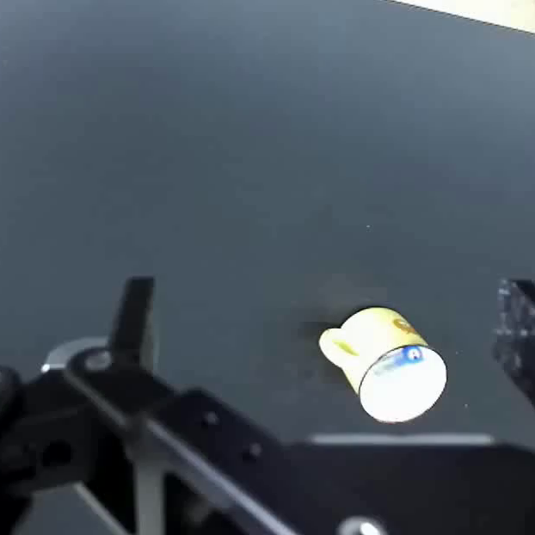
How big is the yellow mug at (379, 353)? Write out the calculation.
Physical span ≈ 12.2 cm
Opposite edges: (352, 315), (423, 412)
Apparent span = √((423 - 352)² + (412 - 315)²) = 120 px
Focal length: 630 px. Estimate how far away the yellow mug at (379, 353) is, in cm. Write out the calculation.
Depth = focal length · physical span / apparent span = 630 · 12.2 / 120 = 64.0 cm
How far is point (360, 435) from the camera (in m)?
0.775
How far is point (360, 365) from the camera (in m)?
0.663
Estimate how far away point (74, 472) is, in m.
0.116
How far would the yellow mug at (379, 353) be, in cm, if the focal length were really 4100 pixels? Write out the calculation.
Depth = focal length · physical span / apparent span = 4100 · 12.2 / 120 = 416.8 cm
